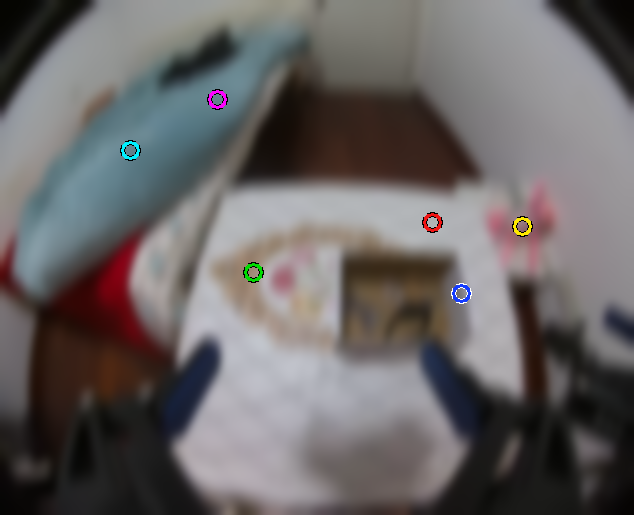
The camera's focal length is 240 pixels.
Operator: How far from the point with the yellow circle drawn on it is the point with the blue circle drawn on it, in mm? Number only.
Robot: 668
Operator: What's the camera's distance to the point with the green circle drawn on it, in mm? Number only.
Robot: 392
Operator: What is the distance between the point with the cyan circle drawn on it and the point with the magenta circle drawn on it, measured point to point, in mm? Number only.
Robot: 294
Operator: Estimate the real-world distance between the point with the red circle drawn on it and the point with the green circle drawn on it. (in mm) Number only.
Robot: 344
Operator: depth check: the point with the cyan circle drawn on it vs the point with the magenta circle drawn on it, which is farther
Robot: point with the magenta circle drawn on it
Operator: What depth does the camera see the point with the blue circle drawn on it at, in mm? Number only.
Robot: 298
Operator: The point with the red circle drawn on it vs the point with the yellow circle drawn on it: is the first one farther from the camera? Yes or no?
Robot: no
